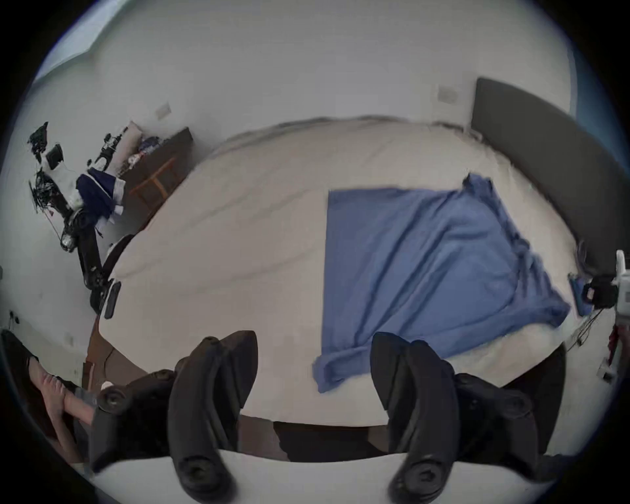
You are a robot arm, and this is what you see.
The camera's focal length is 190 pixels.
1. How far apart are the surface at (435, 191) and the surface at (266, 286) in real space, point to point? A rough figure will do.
About 55 cm, straight-line.
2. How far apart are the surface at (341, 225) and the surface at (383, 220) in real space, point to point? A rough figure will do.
About 10 cm, straight-line.
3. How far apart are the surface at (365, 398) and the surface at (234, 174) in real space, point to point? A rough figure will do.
About 87 cm, straight-line.
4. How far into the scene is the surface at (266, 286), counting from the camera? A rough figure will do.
36 cm, roughly.
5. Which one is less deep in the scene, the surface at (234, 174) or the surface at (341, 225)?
It's the surface at (341, 225).
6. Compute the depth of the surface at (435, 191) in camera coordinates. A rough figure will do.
The depth is 48 cm.
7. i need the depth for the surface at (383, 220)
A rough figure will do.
Depth: 43 cm.
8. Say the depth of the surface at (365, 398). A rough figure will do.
It's about 22 cm away.
